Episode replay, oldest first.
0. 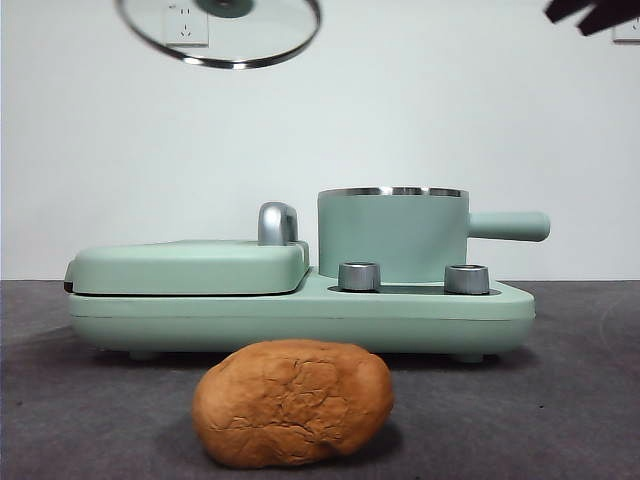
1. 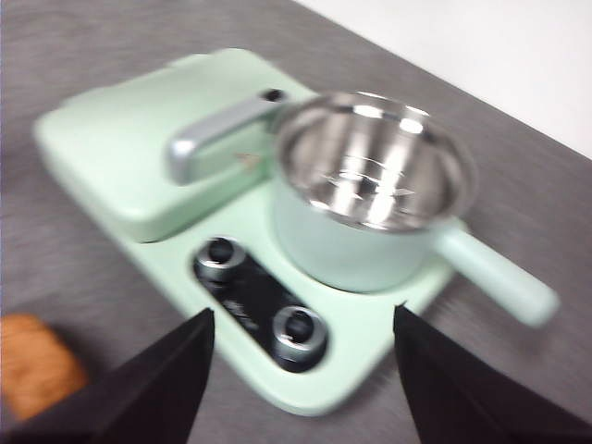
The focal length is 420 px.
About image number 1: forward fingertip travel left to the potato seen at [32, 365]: 129 mm
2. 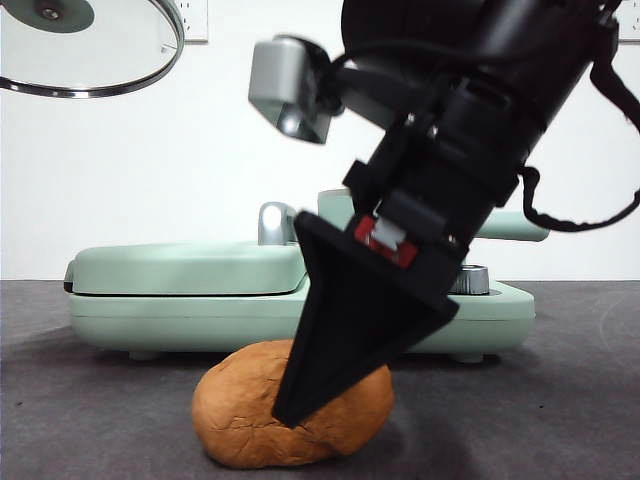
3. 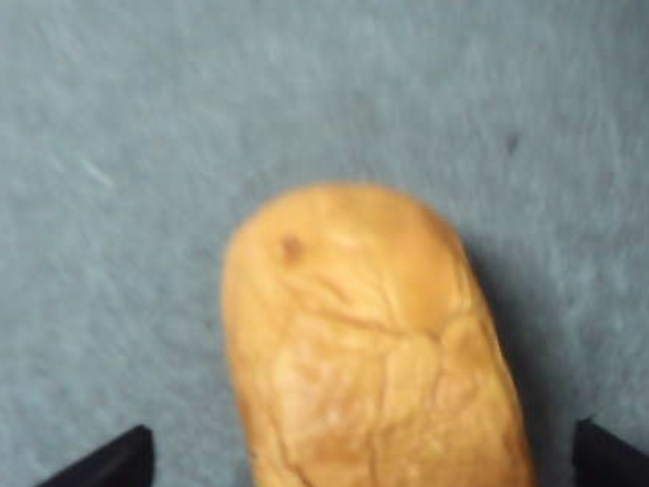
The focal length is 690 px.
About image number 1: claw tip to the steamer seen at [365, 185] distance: 279 mm
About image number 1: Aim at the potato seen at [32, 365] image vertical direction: Down
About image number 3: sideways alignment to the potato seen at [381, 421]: Right by 2 mm
